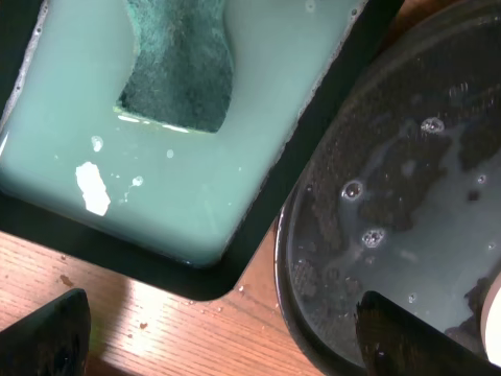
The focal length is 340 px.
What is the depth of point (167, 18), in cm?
18.7
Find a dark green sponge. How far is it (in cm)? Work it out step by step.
Position in the image: (175, 94)
Edge pixels: (136, 58), (231, 67)
Apparent span = sqrt((231 - 136)^2 + (67 - 58)^2) = 95 px
True span: about 5.7 cm
Depth = focal length * true span / apparent span = 340 * 5.7 / 95 = 20.4 cm
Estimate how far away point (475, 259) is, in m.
0.302
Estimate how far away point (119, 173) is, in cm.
23.6
